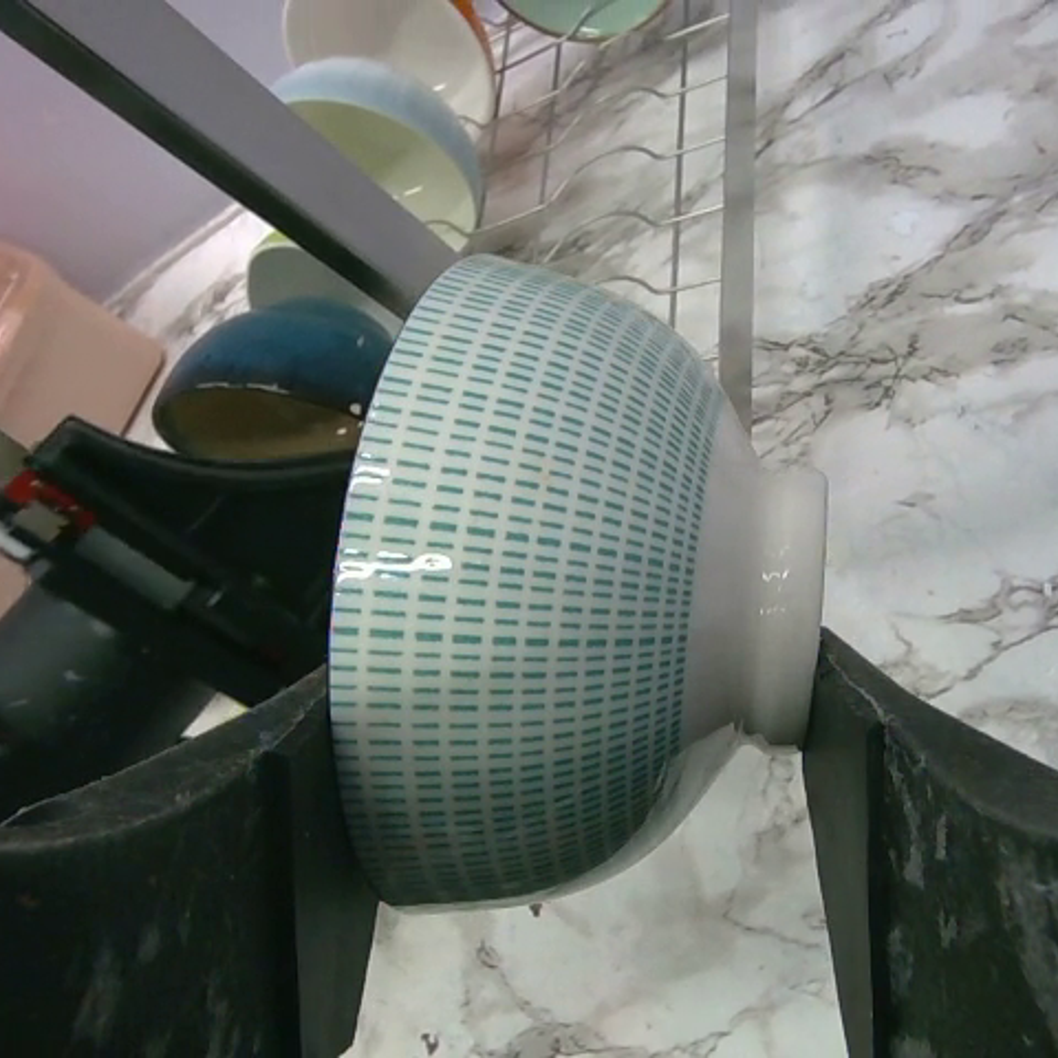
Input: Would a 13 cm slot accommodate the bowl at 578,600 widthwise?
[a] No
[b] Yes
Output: [b]
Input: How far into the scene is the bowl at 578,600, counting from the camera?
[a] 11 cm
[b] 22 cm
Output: [a]
